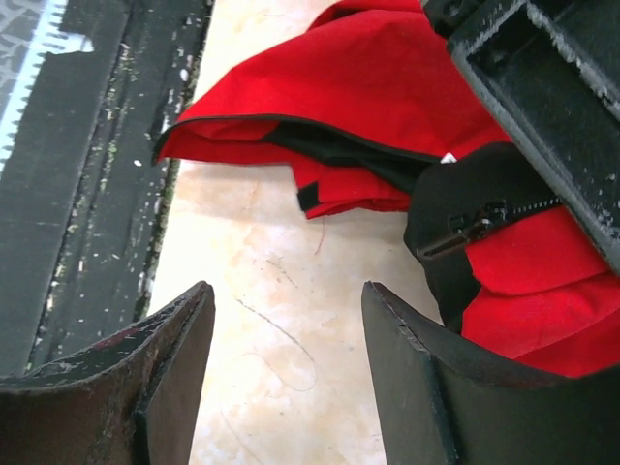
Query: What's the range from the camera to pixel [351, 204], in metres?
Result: ~0.36 metres
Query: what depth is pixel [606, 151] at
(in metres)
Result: ~0.11 metres
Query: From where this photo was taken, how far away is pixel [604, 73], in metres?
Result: ~0.11 metres
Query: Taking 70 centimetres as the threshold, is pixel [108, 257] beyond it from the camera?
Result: no
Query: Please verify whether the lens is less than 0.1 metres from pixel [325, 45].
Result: no
